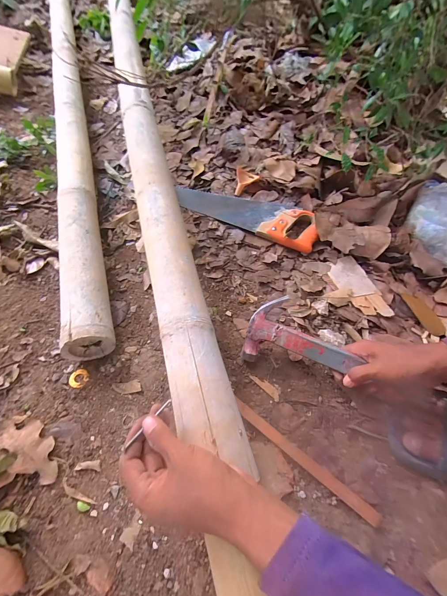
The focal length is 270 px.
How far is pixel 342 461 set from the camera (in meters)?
0.427

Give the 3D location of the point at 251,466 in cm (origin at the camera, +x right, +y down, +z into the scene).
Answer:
(3.3, 20.3, 33.4)

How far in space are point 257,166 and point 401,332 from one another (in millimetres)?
494

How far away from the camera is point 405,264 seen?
0.592 metres

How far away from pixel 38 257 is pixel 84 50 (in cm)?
102.1

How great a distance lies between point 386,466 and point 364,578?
0.892 ft

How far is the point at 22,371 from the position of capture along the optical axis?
0.439 meters

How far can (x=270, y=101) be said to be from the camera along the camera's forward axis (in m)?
0.756

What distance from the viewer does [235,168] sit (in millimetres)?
697

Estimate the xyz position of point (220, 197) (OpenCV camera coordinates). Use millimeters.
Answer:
(-10, -247, 662)

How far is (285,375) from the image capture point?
0.482 metres

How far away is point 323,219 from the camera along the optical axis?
2.032 feet

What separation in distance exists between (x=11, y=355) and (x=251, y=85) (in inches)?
35.45

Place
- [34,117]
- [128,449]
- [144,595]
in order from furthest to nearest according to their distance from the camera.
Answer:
[34,117] > [144,595] > [128,449]

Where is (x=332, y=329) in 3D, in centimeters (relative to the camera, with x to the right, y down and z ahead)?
(20.5, 5.8, 53.3)

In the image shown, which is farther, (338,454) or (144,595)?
(338,454)

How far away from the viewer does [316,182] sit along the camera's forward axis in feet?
2.148

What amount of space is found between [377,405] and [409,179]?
517 mm

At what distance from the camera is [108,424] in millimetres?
419

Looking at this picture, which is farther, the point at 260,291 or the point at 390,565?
the point at 260,291

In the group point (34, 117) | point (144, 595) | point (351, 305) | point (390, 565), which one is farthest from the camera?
point (34, 117)

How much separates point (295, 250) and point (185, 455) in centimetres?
47.7
